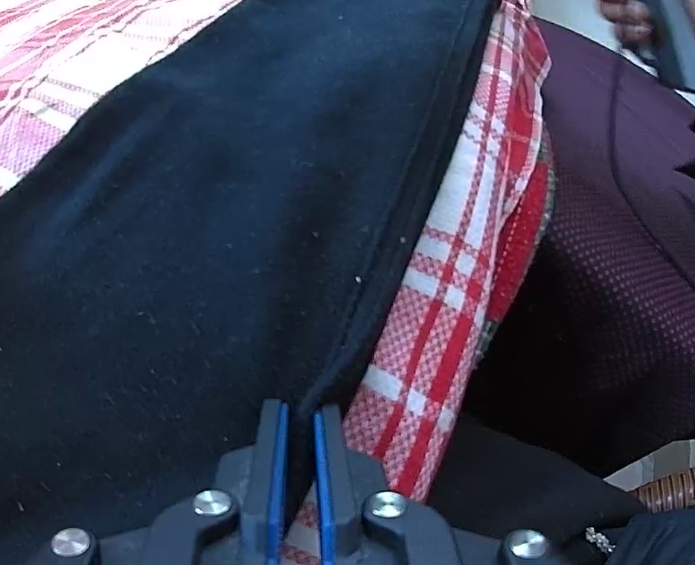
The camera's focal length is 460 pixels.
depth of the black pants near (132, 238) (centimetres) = 13.1
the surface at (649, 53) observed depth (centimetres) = 21.6
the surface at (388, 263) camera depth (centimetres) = 14.1
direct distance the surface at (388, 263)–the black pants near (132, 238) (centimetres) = 8.1
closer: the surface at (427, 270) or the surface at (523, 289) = surface at (427, 270)
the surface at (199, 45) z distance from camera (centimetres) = 18.3
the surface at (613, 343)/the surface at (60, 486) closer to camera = surface at (60, 486)
